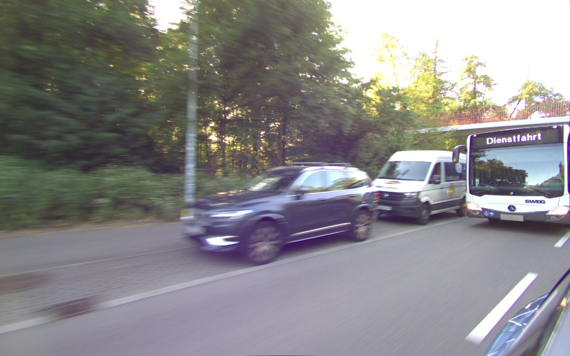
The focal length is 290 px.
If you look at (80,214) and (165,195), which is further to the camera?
(165,195)

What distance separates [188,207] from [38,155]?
20.5 ft

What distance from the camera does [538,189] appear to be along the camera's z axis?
8.20 metres

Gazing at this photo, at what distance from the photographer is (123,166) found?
29.8ft

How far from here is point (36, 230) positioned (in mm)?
6547

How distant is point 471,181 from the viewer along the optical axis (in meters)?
9.55

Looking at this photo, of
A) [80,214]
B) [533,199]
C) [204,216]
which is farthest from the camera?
[533,199]

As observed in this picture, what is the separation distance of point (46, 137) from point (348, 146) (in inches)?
485

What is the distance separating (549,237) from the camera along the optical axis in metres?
7.50

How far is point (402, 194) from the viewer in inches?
374

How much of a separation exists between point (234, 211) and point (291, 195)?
1.19 m

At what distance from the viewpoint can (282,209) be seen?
5417 millimetres

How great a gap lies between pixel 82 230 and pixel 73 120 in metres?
3.30

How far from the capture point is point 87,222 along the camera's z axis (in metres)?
7.43

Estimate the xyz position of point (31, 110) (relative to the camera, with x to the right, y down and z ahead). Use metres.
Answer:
(-6.28, -1.55, 7.43)

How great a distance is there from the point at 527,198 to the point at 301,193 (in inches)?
278

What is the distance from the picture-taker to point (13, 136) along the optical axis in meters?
7.40

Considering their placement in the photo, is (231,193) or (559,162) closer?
(231,193)

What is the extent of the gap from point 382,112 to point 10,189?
47.2ft

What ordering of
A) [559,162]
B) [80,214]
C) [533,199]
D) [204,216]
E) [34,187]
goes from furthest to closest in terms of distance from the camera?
1. [559,162]
2. [533,199]
3. [80,214]
4. [34,187]
5. [204,216]

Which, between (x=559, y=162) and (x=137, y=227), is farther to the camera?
(x=559, y=162)

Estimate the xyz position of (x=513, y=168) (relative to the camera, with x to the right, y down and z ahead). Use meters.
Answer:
(10.62, -0.29, 13.49)

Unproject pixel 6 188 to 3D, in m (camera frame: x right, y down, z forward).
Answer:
(-6.14, 0.30, 6.60)
